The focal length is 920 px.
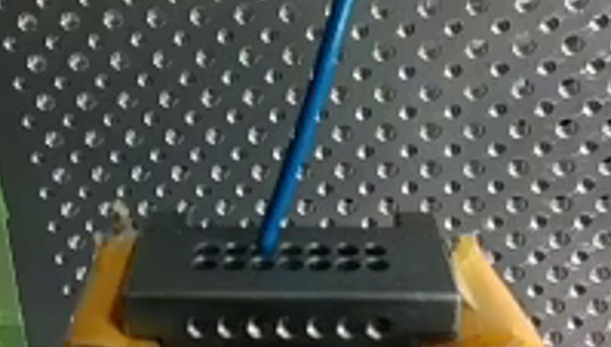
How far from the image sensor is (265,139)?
0.433 metres

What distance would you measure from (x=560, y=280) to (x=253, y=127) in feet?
0.555

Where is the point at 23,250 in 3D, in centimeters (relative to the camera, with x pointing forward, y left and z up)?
(47.7, 14.7, -4.0)

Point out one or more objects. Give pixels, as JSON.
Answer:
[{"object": "connector", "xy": [290, 277]}]

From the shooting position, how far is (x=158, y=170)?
1.463 ft

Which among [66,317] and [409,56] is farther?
[66,317]

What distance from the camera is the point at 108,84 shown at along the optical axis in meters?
0.426

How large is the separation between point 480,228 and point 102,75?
193mm

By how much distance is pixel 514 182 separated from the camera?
43.4 cm

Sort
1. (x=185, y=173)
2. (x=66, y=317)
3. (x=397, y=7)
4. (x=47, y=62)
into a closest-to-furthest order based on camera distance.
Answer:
(x=397, y=7) → (x=47, y=62) → (x=185, y=173) → (x=66, y=317)

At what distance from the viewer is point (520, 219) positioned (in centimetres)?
44.4

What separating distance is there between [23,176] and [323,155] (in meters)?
0.150

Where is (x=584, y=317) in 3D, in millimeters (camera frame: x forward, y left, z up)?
(470, -139, -72)

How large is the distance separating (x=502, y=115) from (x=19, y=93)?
8.80 inches

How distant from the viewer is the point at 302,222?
17.81 inches

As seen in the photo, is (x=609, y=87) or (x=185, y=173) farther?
(x=185, y=173)

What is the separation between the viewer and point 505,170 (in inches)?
16.96

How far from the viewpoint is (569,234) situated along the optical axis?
44.6cm
